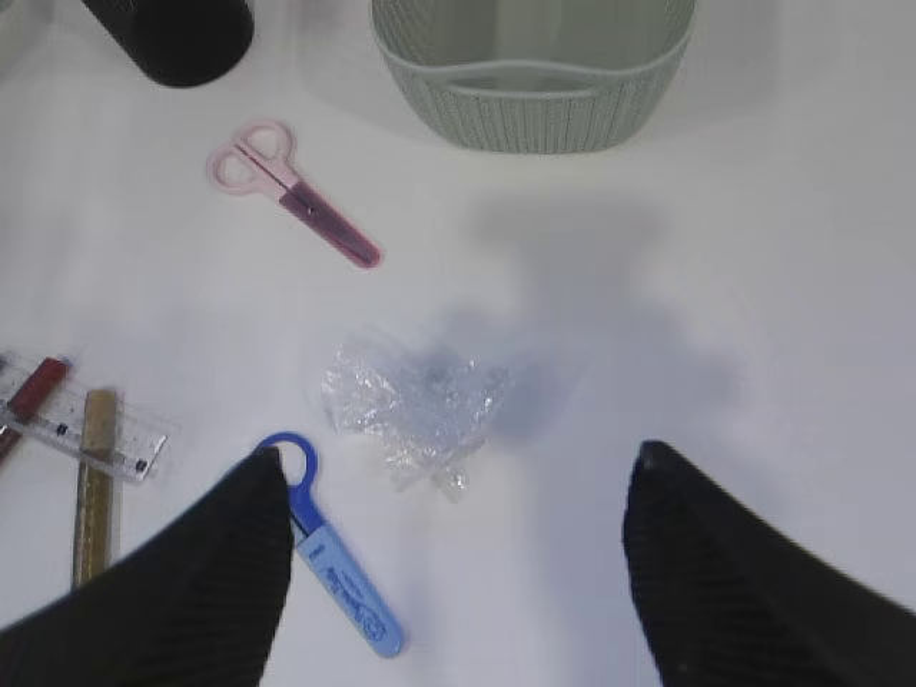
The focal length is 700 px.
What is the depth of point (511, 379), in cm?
35.8
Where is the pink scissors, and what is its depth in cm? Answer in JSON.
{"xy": [272, 178], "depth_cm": 41.1}
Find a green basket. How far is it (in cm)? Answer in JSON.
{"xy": [501, 75], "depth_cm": 30.3}
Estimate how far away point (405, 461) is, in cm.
35.2
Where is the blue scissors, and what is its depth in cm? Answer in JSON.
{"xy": [319, 544], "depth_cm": 33.8}
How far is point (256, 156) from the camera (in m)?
0.418
